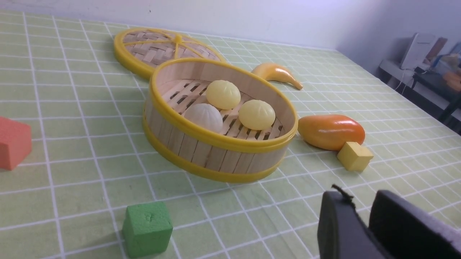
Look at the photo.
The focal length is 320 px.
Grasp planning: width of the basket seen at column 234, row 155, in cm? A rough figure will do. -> 19 centimetres
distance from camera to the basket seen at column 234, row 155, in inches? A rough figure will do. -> 15 inches
